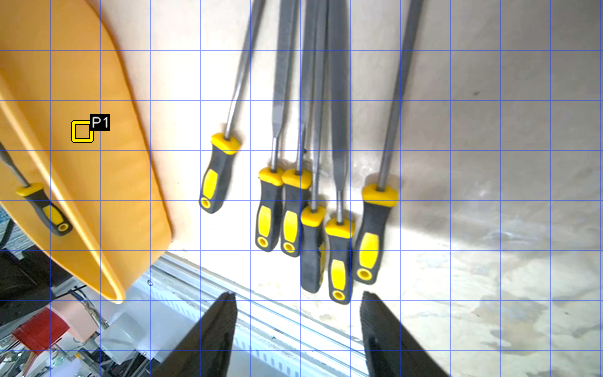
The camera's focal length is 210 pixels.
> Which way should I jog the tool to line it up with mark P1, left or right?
left
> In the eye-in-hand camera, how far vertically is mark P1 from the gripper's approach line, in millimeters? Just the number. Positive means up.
+59
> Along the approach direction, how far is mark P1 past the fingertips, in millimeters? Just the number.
66
